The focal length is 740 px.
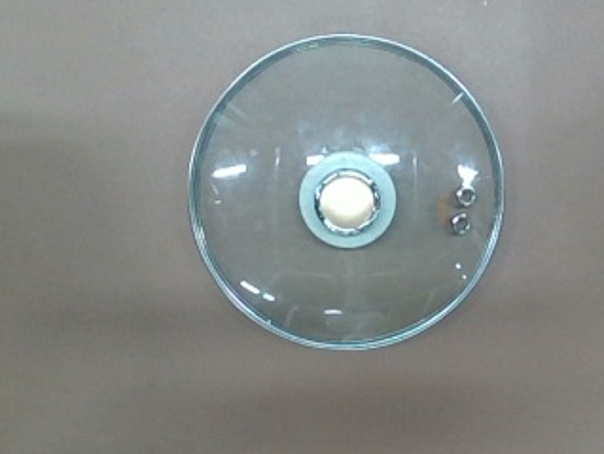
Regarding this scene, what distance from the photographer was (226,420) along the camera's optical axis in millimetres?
588

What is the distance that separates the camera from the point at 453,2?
543 millimetres

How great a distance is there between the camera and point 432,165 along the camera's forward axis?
55.6 cm

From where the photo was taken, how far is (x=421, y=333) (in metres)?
0.569

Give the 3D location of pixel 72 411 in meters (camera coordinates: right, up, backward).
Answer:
(-0.183, -0.149, -0.597)

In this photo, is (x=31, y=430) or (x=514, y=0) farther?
(x=31, y=430)

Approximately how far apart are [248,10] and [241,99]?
0.065 m

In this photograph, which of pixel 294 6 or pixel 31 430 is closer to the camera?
pixel 294 6

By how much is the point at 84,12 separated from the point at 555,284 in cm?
41.1

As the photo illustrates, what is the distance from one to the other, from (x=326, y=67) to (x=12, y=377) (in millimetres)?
348

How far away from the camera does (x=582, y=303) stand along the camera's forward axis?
556mm

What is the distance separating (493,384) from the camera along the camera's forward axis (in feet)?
1.864

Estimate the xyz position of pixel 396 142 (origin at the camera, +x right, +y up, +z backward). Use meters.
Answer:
(0.072, 0.063, -0.556)

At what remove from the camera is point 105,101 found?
1.871ft

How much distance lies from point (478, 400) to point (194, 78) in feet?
1.090

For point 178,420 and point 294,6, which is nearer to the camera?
point 294,6

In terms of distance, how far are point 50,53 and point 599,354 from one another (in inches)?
18.89

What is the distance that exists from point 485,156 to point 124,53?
281mm

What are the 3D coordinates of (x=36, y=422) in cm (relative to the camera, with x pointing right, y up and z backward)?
(-21.2, -15.8, -60.0)

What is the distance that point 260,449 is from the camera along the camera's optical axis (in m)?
0.588

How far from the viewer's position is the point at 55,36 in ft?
1.864
